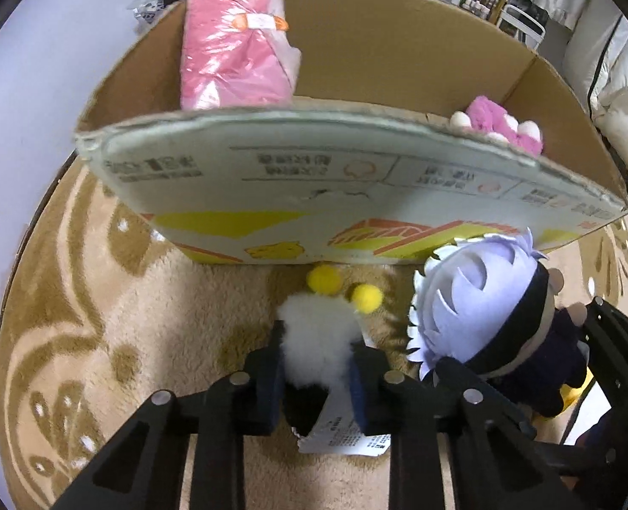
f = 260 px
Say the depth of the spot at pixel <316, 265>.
13.9 centimeters.
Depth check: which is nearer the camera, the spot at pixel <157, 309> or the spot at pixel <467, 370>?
The spot at pixel <467, 370>.
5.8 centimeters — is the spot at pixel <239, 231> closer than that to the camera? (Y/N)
N.
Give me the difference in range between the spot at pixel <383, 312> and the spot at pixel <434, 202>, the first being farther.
6.4 centimeters.
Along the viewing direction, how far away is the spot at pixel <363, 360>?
9.0 centimeters.
